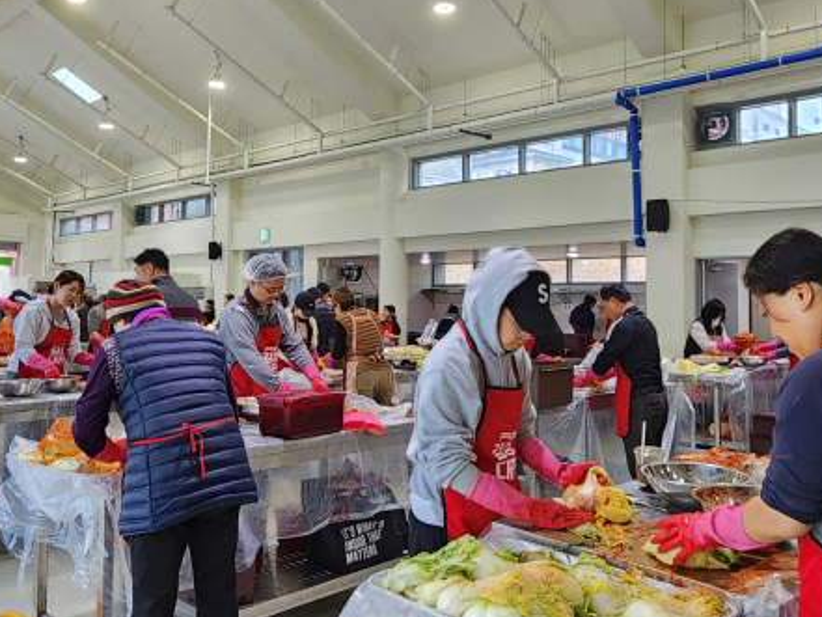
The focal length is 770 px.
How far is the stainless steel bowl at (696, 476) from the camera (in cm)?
255.9
